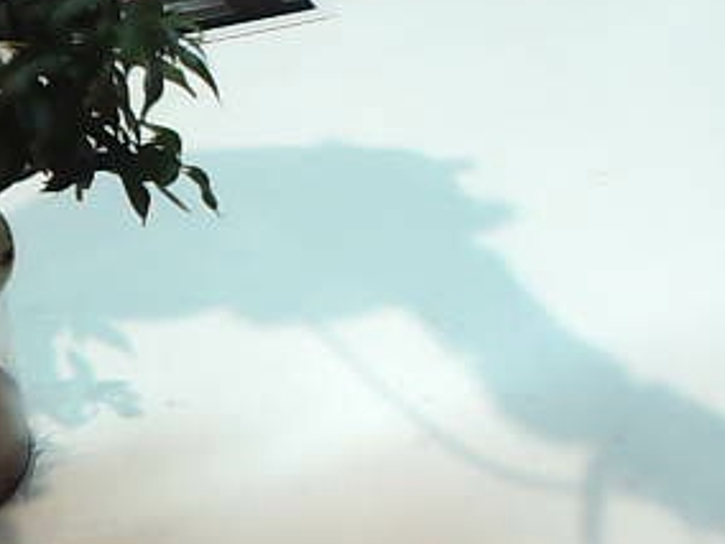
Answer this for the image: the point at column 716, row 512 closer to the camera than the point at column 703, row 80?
Yes.

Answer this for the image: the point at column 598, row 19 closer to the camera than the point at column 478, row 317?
No.

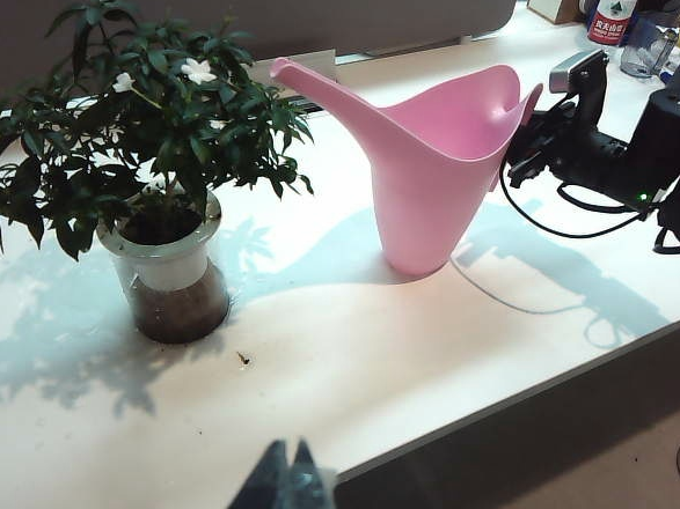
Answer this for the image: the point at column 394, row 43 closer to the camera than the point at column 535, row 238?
No.

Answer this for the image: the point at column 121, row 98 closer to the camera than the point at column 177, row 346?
Yes.

